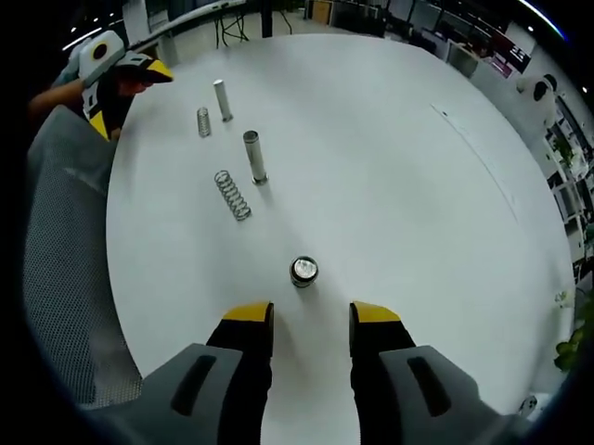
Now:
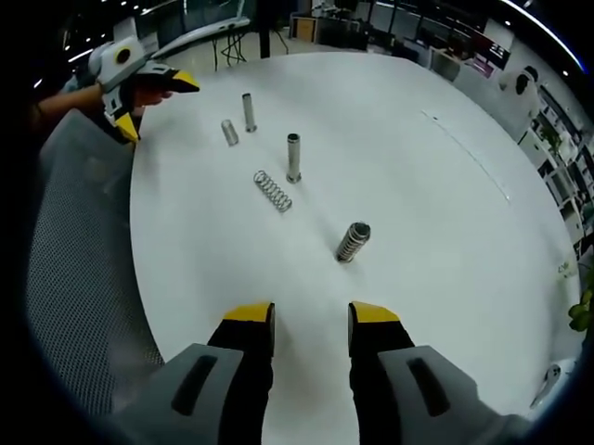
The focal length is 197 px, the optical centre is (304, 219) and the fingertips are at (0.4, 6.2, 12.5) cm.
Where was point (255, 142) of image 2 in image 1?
[229, 133]
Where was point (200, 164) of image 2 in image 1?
[174, 156]
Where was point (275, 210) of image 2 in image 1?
[233, 217]
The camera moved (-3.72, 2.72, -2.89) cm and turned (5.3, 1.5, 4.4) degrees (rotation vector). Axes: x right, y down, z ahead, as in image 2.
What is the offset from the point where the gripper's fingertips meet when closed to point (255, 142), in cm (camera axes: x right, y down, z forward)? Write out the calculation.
Match in image 1: (229, 133)
Lens distortion: too large to triangulate
Depth by eye ~ 24.6 cm
Right of the camera ~ -6.6 cm
Down from the camera ~ -10.4 cm
From the fingertips = (right, down, depth) - fingertips = (-6.6, -10.4, 24.6) - (0.4, 6.2, 12.5) = (-7.0, -16.6, 12.1) cm
Between the fingers? no
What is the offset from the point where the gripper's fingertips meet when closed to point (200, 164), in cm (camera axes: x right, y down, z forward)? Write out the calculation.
Match in image 1: (174, 156)
Lens distortion: too large to triangulate
Depth by eye ~ 22.4 cm
Right of the camera ~ -13.5 cm
Down from the camera ~ -7.1 cm
From the fingertips = (right, down, depth) - fingertips = (-13.5, -7.1, 22.4) - (0.4, 6.2, 12.5) = (-13.9, -13.3, 9.9) cm
Between the fingers? no
